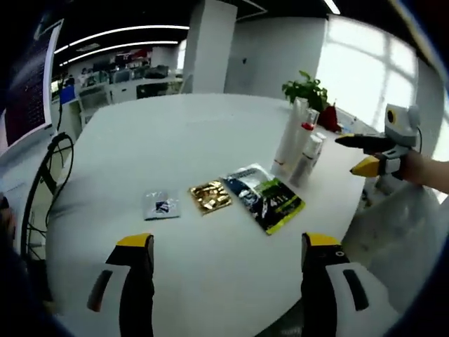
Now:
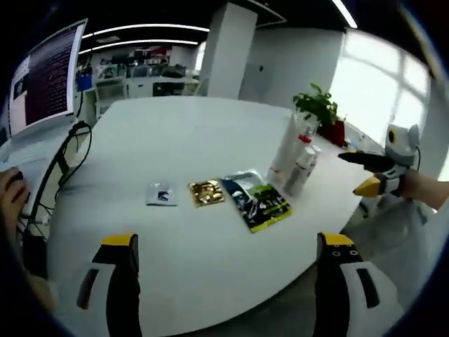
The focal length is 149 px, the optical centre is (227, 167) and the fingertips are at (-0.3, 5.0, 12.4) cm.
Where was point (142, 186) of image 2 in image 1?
[137, 197]
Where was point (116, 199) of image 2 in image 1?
[111, 216]
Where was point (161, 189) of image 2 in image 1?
[159, 199]
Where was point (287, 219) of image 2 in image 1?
[301, 214]
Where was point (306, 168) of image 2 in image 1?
[313, 158]
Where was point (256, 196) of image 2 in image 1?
[264, 194]
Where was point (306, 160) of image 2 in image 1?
[314, 149]
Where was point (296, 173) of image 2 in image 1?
[303, 164]
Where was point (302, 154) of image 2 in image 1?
[307, 143]
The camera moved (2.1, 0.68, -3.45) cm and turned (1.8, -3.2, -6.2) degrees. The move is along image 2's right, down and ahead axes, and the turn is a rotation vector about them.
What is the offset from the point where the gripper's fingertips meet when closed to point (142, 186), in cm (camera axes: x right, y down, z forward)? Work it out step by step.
Match in image 1: (137, 197)
Lens distortion: too large to triangulate
Estimated depth ≈ 27.8 cm
Right of the camera ≈ -18.2 cm
Down from the camera ≈ 4.0 cm
From the fingertips = (right, down, depth) − fingertips = (-18.2, 4.0, 27.8) − (-0.3, 5.0, 12.4) = (-17.9, -1.0, 15.4) cm
Is that point where the fingertips would close? no
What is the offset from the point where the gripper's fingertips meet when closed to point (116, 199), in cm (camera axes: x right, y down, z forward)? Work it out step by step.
Match in image 1: (111, 216)
Lens distortion: too large to triangulate
Estimated depth ≈ 23.2 cm
Right of the camera ≈ -22.3 cm
Down from the camera ≈ 6.4 cm
From the fingertips = (right, down, depth) − fingertips = (-22.3, 6.4, 23.2) − (-0.3, 5.0, 12.4) = (-22.0, 1.4, 10.8) cm
Is that point where the fingertips would close? no
